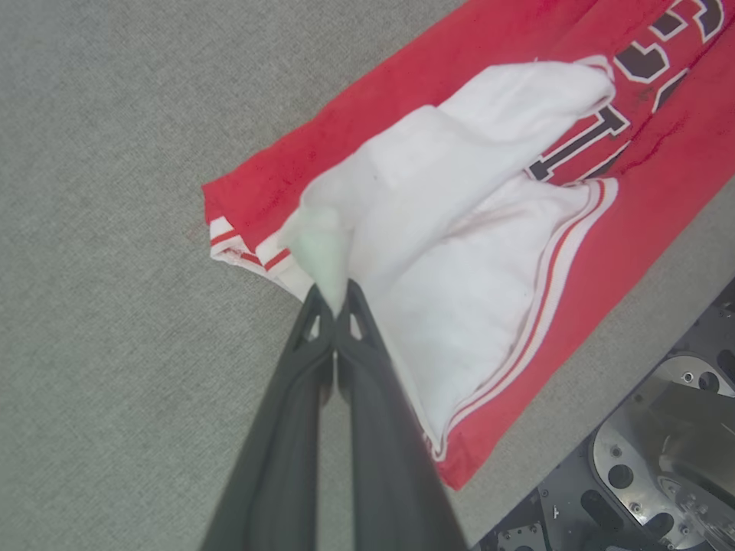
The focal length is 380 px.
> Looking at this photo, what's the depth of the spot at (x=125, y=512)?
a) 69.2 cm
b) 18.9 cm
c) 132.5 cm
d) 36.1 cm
b
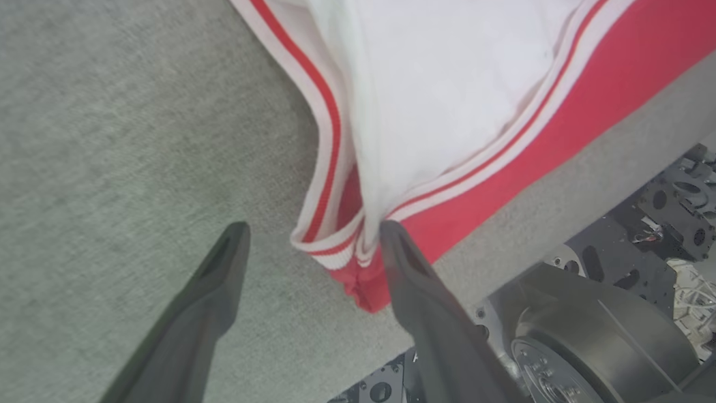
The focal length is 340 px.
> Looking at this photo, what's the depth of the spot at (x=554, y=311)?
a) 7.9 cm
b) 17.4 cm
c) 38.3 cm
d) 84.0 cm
c
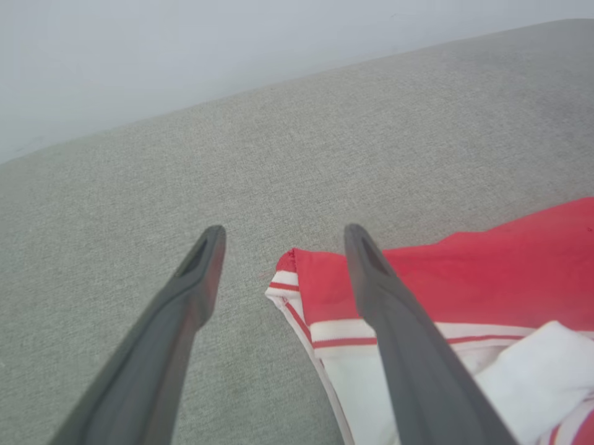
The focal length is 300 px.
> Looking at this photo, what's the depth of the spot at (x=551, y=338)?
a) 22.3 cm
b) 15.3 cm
b
